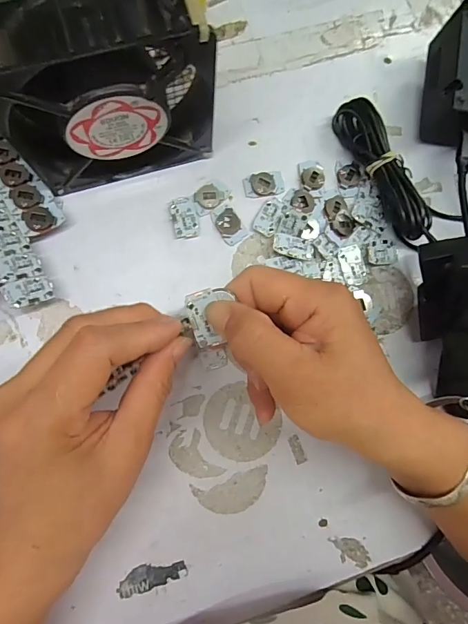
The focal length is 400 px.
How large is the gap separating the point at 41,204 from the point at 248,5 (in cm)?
23.2

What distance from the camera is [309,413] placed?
189 millimetres

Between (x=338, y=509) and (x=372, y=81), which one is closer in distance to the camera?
(x=338, y=509)

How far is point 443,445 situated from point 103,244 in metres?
0.250

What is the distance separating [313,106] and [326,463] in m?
0.271

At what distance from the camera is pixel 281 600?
0.876ft

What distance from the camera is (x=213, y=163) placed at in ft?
0.992

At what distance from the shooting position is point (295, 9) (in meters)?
0.324

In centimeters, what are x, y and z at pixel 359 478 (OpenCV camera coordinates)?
(8.9, 11.8, 28.0)

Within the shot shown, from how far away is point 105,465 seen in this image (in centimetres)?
17.3

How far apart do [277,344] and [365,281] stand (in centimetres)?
14.1

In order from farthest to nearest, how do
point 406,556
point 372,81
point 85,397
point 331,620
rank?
point 372,81, point 406,556, point 331,620, point 85,397

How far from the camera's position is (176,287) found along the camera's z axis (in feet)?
0.953

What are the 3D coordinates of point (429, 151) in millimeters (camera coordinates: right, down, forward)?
(156, -128, 316)

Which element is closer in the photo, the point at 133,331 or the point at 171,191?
the point at 133,331

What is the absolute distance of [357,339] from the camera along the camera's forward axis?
0.190 m

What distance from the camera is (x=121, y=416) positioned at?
184mm

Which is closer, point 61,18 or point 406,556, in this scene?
point 61,18

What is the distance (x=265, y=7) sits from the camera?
0.323 m

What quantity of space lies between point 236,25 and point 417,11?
155 mm

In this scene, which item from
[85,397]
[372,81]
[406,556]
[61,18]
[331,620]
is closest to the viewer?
[85,397]

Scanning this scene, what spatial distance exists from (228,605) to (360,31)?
17.50 inches

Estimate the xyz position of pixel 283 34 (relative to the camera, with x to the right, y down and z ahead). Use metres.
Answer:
(0.040, -0.226, 0.322)
